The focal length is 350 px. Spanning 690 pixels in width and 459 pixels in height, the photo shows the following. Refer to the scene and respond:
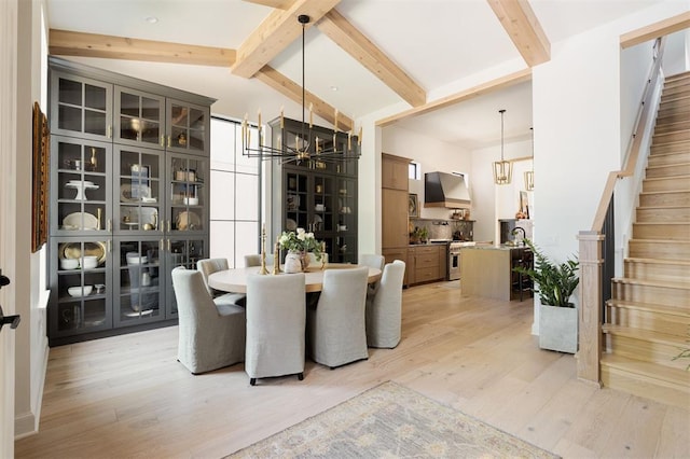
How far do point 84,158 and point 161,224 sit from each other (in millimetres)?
977

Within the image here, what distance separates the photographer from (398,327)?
3416mm

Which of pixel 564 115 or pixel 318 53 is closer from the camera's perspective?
pixel 564 115

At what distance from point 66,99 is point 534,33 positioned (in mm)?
4688

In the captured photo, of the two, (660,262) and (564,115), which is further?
(564,115)

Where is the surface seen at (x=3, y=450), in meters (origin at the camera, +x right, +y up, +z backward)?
(-1.17, -0.76, -1.19)

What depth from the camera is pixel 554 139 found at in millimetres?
3678

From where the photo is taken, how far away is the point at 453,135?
779 centimetres

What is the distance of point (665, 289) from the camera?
285 cm

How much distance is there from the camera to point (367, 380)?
2.67 meters

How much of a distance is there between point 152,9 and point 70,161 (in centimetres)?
171

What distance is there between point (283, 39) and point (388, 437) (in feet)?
12.8

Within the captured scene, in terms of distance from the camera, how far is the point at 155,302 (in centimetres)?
402

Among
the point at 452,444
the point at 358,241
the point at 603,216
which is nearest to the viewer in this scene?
the point at 452,444

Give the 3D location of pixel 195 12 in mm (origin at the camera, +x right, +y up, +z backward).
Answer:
(-1489, 2166, -3469)

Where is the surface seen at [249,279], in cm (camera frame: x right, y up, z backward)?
(-69, -36, -252)

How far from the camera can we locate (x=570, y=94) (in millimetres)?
3564

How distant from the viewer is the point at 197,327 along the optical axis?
276cm

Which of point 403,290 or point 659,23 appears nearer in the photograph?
point 659,23

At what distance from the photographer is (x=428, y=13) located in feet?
11.9

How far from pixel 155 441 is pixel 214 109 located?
13.7 ft

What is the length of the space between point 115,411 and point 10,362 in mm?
1091

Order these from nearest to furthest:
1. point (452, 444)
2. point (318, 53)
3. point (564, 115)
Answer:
point (452, 444) → point (564, 115) → point (318, 53)
